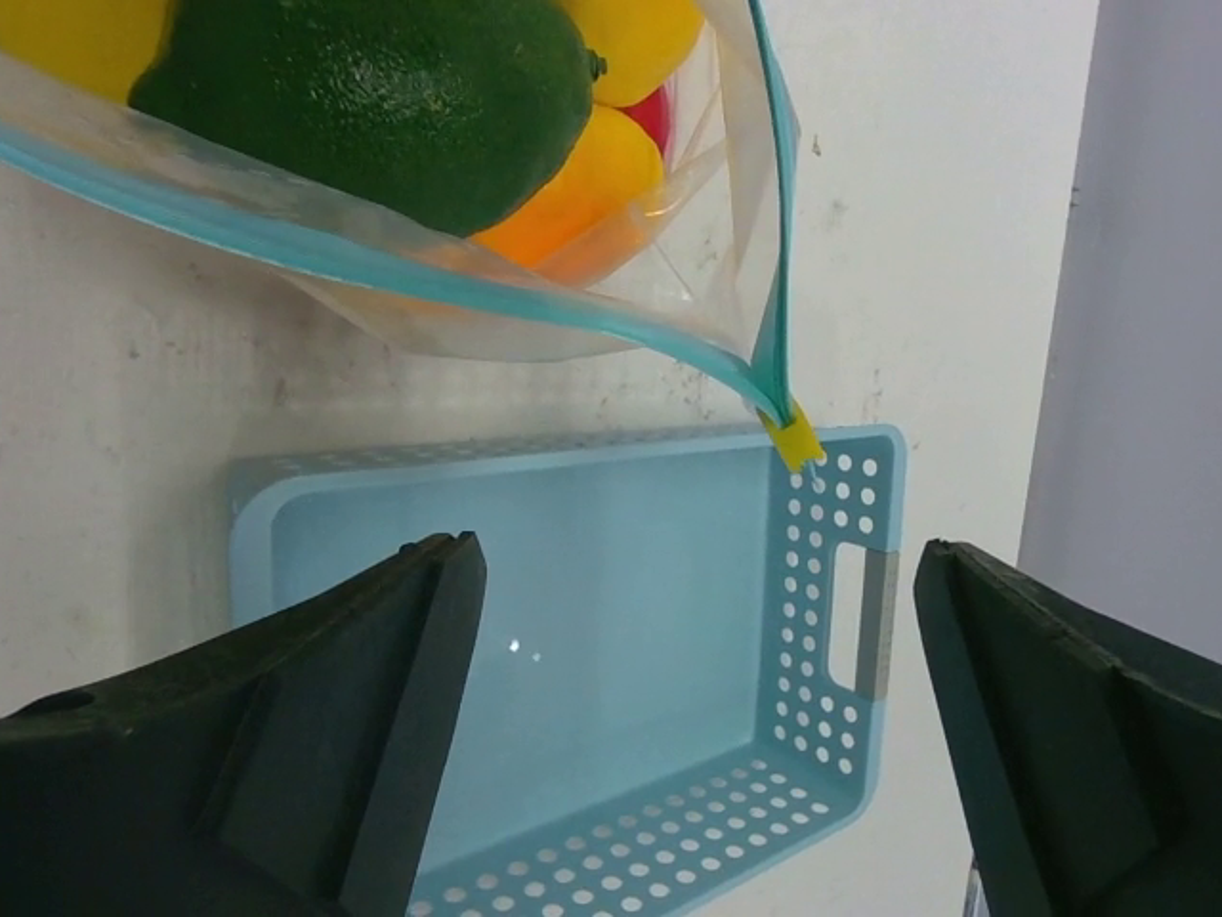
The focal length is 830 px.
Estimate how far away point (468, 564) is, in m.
0.146
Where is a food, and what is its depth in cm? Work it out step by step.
Location: (413, 100)
Endpoints: (161, 118), (589, 118)
Span in pixels = 589 - 161 = 428 px
Physical span ≈ 8.5 cm
Depth = focal length * physical span / span in pixels = 830 * 8.5 / 428 = 16.5 cm
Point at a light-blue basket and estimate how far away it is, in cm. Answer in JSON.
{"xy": [667, 746], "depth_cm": 44.5}
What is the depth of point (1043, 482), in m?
0.693
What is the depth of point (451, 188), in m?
0.170
